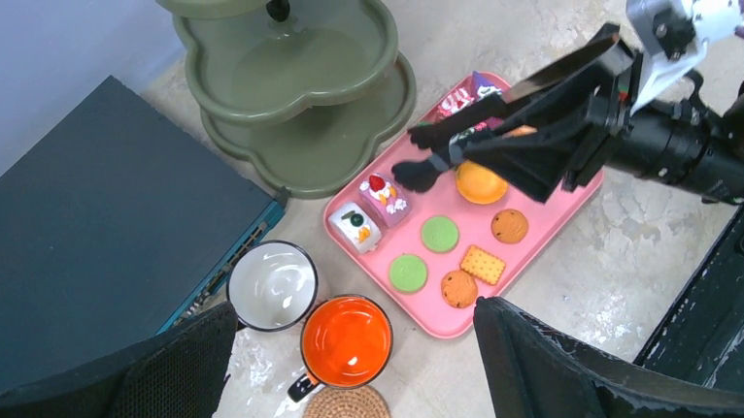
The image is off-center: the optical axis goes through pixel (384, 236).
**Question:** How would the fingertips need to move, in mm along the camera axes x right, y up, z forward, to reach the square cracker? Give x, y, z.
**Answer:** (122, -7, 337)

**Question:** Quick one: the white mug relative to the gripper fingertips, in mm, axes x right, y up, z forward?
**Answer:** (-98, -26, 262)

